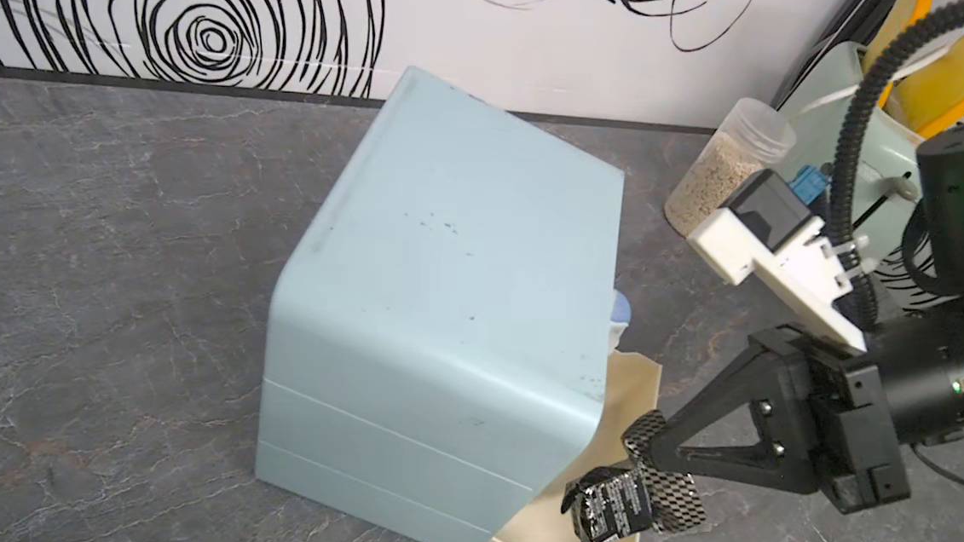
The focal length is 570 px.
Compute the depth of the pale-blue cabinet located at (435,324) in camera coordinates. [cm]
Approximately 21.4 centimeters.
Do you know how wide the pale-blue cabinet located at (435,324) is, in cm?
Approximately 12.8 centimeters.
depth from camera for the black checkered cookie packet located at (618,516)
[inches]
Approximately 11.8 inches.
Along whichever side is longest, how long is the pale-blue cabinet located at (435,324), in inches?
Approximately 8.6 inches.
